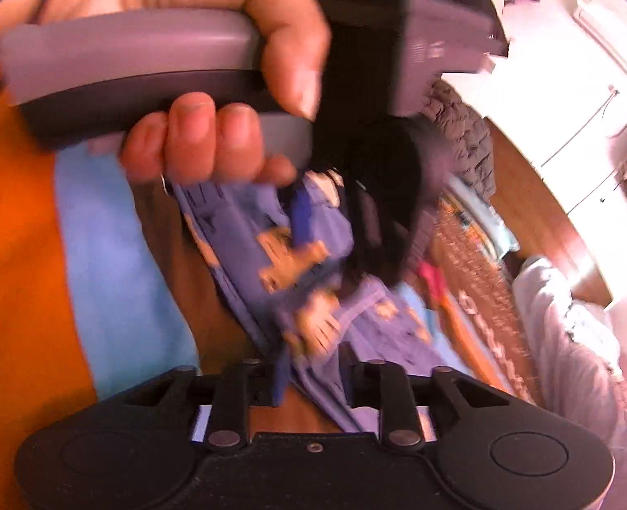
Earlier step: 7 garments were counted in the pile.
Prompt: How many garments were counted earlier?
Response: 7 garments

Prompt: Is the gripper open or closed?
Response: Open

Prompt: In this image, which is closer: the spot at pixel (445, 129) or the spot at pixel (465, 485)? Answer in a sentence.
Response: For the spot at pixel (445, 129) versus the spot at pixel (465, 485), closer to the camera is the spot at pixel (465, 485).

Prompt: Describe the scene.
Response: A hand grips the handle of a dark device in a tilted indoor view. Patterned and brightly coloured fabrics are spread out below it, and pale rumpled bedding lies off to one side. Part of a white wall or ceiling is visible in the background.

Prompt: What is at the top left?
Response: A hand holding a handle

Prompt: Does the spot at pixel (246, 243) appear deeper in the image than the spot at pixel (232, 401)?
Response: yep

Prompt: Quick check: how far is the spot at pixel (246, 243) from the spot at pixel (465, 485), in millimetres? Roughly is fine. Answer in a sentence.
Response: Taking depth into account, the spot at pixel (246, 243) and the spot at pixel (465, 485) are 177 millimeters apart.

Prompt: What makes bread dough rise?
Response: Yeast

